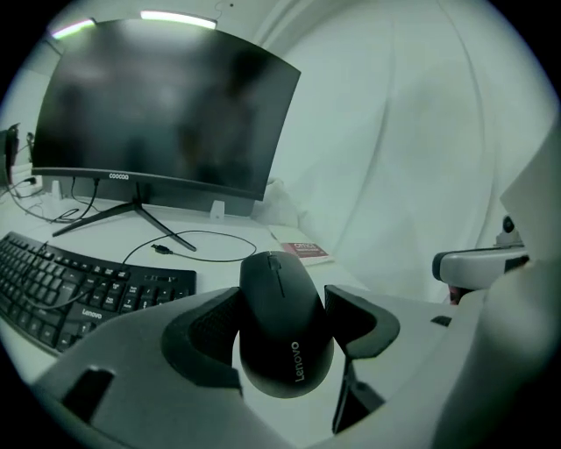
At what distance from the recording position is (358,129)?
14.00 inches

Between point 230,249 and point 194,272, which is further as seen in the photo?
point 230,249

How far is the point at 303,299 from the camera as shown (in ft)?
0.313

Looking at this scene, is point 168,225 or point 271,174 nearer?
point 168,225

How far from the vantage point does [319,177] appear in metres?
0.492

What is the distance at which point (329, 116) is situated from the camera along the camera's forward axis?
467 millimetres

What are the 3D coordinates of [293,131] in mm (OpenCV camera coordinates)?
(70, -548, 690)

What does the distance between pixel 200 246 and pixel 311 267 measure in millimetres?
251

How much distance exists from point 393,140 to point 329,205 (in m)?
0.284

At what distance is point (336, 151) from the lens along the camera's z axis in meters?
0.432

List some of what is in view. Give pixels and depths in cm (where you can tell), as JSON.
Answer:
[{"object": "mouse", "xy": [285, 325], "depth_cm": 7.6}, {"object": "keyboard", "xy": [80, 293]}]

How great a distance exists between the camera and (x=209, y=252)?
23.4 centimetres

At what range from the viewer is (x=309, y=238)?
1.634 ft

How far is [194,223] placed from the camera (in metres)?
0.300

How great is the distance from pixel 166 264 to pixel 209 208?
0.224 m

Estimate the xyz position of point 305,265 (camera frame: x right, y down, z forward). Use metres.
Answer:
(0.057, 0.096, 0.300)

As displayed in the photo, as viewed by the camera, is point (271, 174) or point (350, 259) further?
point (271, 174)

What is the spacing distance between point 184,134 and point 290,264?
0.887 feet
